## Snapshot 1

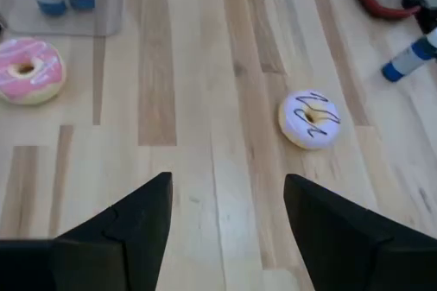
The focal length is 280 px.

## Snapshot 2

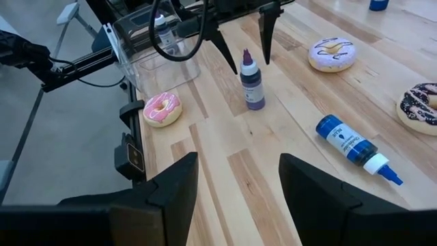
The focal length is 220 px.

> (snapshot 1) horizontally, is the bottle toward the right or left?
Right
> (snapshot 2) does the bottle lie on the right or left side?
Right
